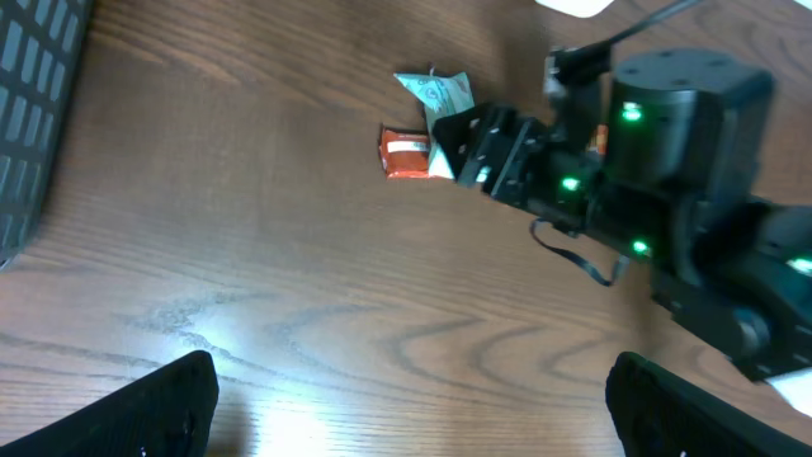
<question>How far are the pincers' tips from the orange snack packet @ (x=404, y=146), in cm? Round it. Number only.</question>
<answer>33</answer>
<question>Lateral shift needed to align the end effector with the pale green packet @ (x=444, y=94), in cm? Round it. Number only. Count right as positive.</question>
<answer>4</answer>
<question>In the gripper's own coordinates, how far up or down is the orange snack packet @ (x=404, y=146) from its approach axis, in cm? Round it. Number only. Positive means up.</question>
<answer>-3</answer>
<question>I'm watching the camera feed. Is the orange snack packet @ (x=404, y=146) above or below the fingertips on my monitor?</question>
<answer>above</answer>
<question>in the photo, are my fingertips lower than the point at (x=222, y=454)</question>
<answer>no</answer>
